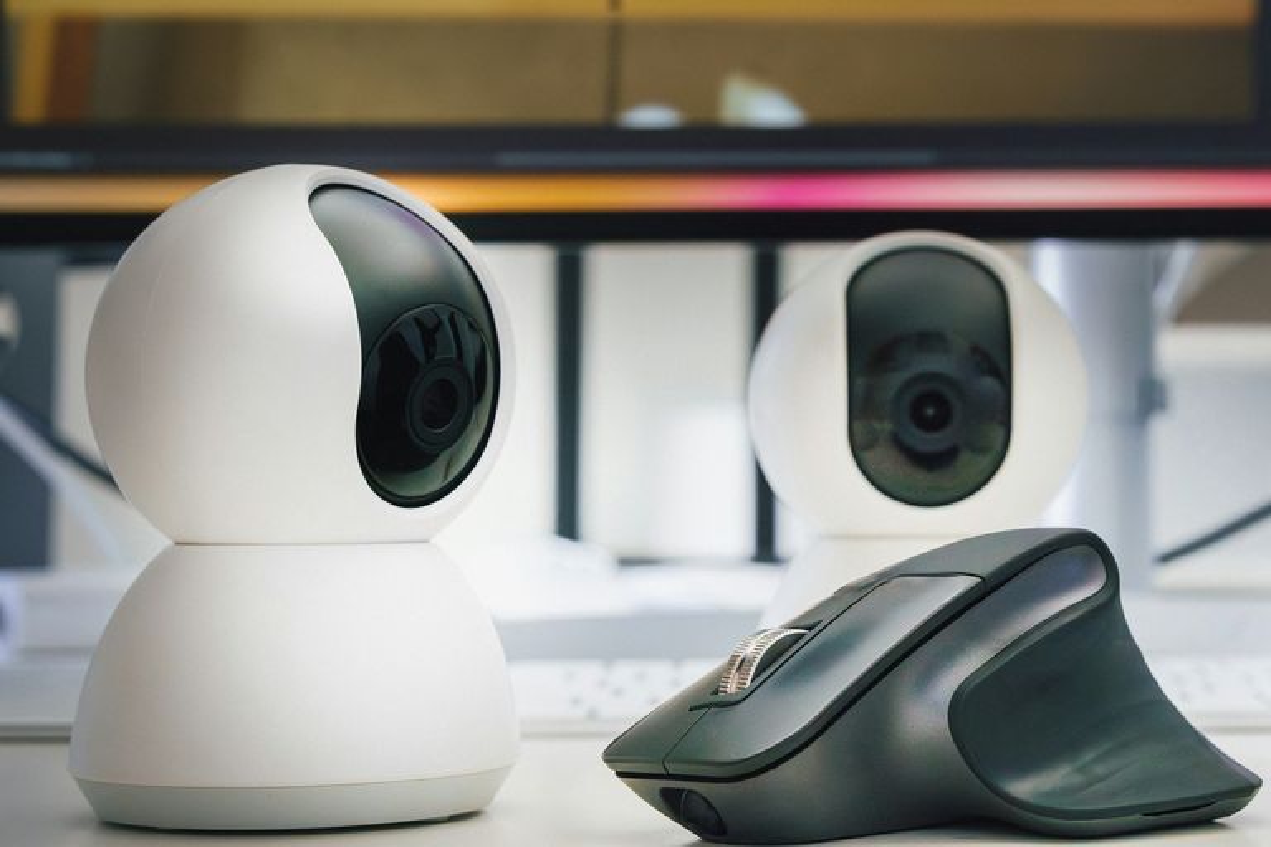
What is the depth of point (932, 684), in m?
0.56
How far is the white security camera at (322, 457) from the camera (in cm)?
57.7
